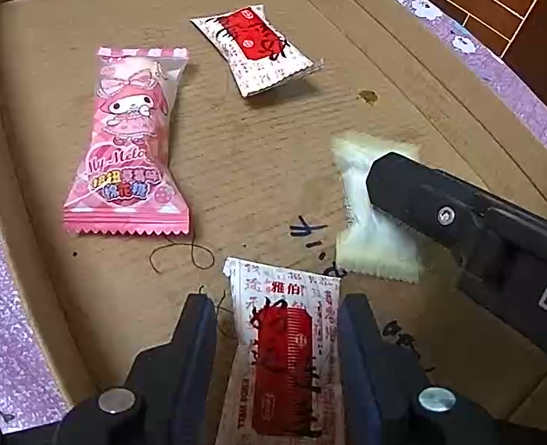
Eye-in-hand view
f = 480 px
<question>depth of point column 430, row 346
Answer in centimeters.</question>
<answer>Approximately 16.3 cm.</answer>
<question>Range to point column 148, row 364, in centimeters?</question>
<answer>9.2 cm, roughly.</answer>
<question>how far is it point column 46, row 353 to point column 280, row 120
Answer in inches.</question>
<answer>approx 5.7 in</answer>
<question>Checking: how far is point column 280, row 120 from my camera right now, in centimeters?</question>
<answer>Looks like 20.9 cm.</answer>
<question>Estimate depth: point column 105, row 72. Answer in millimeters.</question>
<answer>Its depth is about 177 mm.</answer>
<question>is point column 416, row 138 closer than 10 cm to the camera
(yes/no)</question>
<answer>No</answer>
